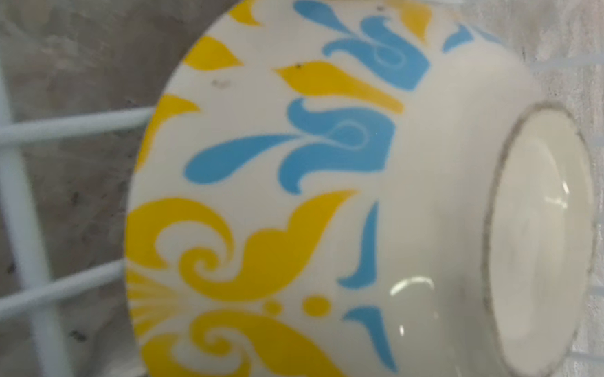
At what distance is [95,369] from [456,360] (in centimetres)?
8.5

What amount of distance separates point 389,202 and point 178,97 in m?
0.04

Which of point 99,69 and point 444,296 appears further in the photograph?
point 99,69

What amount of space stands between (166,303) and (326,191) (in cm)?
3.3

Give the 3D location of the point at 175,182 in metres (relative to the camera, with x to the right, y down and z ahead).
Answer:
(-0.020, -0.001, 0.086)

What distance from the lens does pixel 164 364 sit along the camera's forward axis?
91 millimetres

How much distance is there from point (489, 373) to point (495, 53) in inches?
2.29

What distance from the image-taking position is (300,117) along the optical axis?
0.08 metres

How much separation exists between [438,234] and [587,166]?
0.153 ft

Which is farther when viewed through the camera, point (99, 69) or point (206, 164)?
point (99, 69)

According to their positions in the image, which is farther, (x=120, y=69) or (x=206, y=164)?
(x=120, y=69)

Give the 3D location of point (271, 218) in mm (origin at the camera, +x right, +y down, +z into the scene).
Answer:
(-4, 4, 78)

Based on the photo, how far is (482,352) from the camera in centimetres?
7.6

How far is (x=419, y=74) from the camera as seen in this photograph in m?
0.08

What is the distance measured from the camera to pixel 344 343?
76 millimetres

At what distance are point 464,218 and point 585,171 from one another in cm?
4.1

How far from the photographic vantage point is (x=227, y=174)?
82 mm

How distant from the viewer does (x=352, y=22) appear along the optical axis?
0.09 metres

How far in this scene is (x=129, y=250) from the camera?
3.51 inches

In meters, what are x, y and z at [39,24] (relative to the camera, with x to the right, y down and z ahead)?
(-0.053, -0.033, 0.110)

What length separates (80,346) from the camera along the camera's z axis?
0.12 m
